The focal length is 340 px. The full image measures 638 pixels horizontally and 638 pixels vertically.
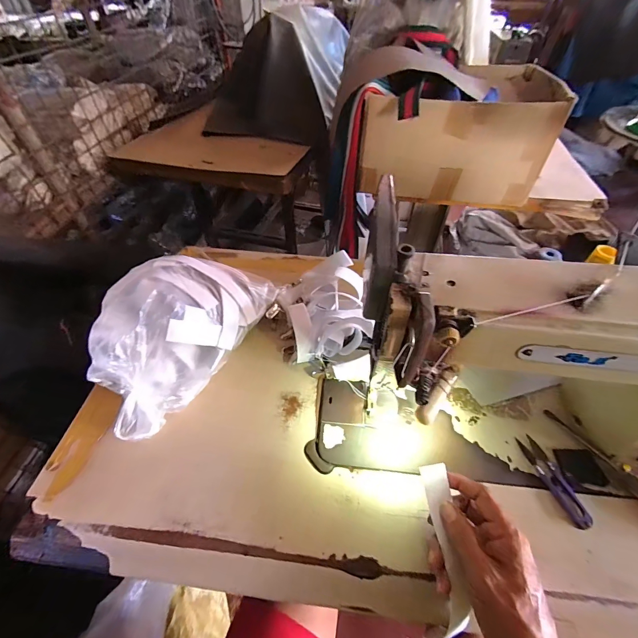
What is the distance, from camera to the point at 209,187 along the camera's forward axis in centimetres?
158.9

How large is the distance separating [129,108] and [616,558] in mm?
1571

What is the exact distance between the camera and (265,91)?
1.078m

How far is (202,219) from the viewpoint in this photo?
163.7 centimetres

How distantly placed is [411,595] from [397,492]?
0.293ft

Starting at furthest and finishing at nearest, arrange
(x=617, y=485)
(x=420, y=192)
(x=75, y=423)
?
1. (x=420, y=192)
2. (x=75, y=423)
3. (x=617, y=485)

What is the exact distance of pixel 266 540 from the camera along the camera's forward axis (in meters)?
0.347

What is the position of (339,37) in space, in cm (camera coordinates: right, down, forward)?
(8.5, -114.2, 137.3)

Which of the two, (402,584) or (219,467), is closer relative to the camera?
(402,584)

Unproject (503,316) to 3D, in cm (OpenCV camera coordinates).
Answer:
(14.4, -0.2, 26.4)

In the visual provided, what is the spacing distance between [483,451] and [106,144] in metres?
1.271

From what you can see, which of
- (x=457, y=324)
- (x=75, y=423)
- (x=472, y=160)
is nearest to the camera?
(x=457, y=324)

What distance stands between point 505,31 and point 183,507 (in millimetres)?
1460

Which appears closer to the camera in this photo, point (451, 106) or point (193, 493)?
point (193, 493)

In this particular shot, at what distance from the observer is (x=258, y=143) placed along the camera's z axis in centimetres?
107.5

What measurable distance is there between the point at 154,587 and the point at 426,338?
0.729 m

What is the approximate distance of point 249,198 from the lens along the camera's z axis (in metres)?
1.713

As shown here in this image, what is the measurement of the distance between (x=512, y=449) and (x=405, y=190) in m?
0.600

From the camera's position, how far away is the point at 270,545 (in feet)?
1.123

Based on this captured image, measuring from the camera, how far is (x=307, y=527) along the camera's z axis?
35.5 centimetres

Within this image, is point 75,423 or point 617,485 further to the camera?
point 75,423

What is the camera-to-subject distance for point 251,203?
1.725m

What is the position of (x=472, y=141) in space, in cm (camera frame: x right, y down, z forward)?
(30.5, -35.3, 67.3)
